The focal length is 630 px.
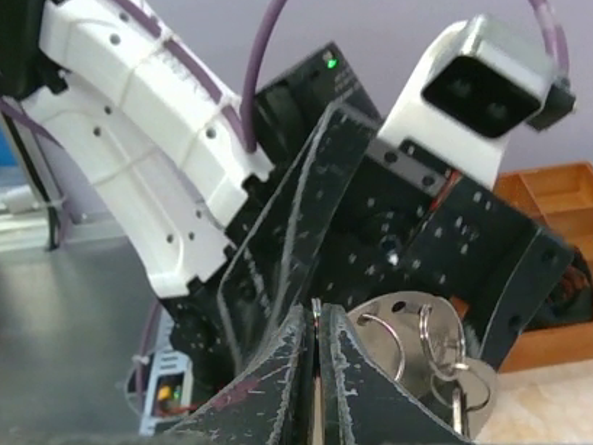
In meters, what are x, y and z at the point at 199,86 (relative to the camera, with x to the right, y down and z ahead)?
(-0.063, -0.089, 0.418)

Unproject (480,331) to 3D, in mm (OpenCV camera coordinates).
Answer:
(78, 46, 258)

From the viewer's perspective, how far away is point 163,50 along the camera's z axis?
1.379ft

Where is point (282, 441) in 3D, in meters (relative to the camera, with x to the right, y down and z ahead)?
(-0.002, 0.026, 0.075)

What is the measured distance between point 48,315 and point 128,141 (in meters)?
0.36

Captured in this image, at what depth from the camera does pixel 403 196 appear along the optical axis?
0.923ft

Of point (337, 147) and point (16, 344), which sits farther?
point (16, 344)

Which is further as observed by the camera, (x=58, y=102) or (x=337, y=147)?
(x=58, y=102)

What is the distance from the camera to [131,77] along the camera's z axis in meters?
0.41

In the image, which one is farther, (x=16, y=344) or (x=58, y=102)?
(x=16, y=344)

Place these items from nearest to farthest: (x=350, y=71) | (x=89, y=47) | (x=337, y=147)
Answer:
(x=337, y=147), (x=350, y=71), (x=89, y=47)

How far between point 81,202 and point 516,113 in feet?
2.42

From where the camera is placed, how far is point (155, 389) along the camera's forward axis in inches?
25.50

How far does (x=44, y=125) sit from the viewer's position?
1.632 feet

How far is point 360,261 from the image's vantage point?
283mm

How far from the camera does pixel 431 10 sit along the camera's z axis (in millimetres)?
732

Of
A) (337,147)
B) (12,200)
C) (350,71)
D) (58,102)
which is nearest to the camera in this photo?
(337,147)

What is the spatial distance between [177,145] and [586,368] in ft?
1.44

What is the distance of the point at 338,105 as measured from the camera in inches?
10.16

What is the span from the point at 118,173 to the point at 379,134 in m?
0.28

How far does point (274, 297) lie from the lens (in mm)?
242

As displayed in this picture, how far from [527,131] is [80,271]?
618mm

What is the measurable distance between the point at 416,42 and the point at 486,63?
21.42 inches
